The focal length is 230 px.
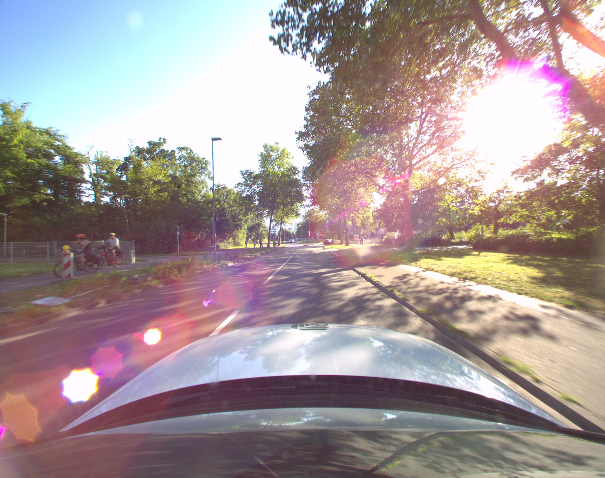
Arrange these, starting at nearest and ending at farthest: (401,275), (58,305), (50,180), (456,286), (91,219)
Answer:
1. (58,305)
2. (456,286)
3. (401,275)
4. (91,219)
5. (50,180)

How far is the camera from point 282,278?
337 inches

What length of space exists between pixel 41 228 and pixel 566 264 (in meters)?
42.4

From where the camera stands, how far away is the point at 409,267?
1073 centimetres

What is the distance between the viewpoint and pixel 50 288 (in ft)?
21.4

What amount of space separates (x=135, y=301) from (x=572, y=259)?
741 inches

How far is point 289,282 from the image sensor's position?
306 inches

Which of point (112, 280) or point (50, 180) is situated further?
point (50, 180)

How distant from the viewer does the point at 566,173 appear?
1786 centimetres

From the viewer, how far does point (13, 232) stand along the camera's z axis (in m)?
23.6

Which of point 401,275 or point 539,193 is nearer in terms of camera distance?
point 401,275

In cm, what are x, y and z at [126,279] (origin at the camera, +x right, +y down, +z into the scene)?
(-534, 122, 672)

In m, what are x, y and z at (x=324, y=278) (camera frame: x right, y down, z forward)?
(0.67, 1.55, 8.60)

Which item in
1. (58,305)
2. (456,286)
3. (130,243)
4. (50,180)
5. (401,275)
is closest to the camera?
(58,305)

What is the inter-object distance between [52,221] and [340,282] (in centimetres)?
3493

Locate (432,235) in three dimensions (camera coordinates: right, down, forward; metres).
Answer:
(16.57, -0.28, 29.80)

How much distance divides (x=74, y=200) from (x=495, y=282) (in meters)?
40.7

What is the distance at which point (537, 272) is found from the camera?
7.58m

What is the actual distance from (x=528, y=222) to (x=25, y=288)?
27.6 m

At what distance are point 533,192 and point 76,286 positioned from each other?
25334 millimetres

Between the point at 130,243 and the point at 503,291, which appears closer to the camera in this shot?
the point at 503,291

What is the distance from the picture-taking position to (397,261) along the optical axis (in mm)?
13280

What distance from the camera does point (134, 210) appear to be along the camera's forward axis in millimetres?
29140
